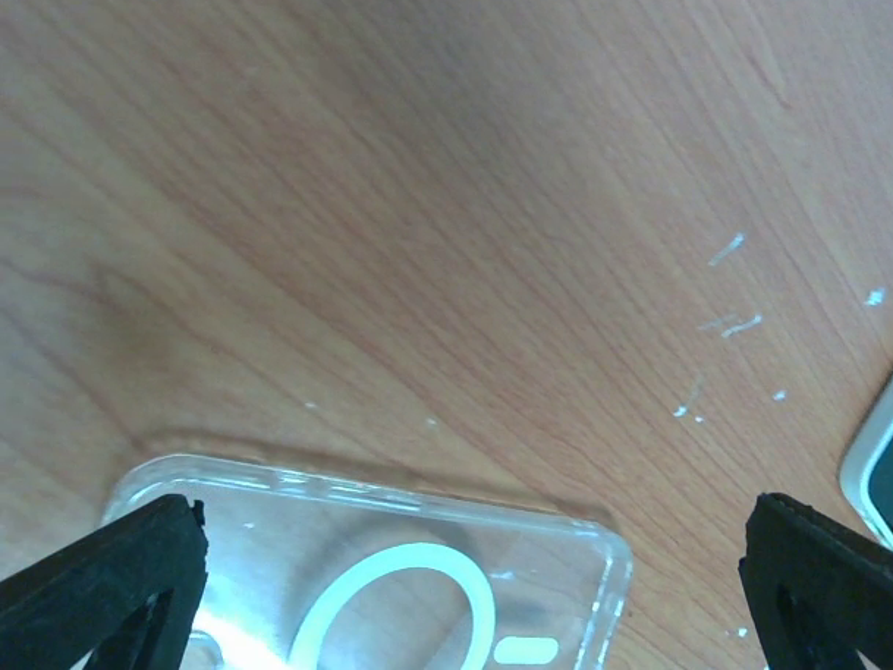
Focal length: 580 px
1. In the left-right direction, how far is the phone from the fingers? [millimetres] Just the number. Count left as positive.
-181
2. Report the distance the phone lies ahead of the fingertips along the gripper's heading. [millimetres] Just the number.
128
